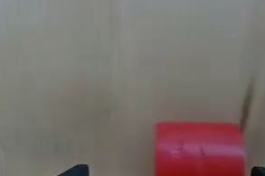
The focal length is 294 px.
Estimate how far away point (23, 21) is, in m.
0.125
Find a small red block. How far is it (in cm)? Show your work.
Position in the image: (199, 172)
Edges: (155, 171), (243, 171)
Size in pixels = 243 - 155 = 88 px
Actual size: about 3.0 cm
Depth = focal length * actual size / size in pixels = 294 * 3.0 / 88 = 10.0 cm
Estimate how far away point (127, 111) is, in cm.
12.9
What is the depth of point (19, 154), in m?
0.134
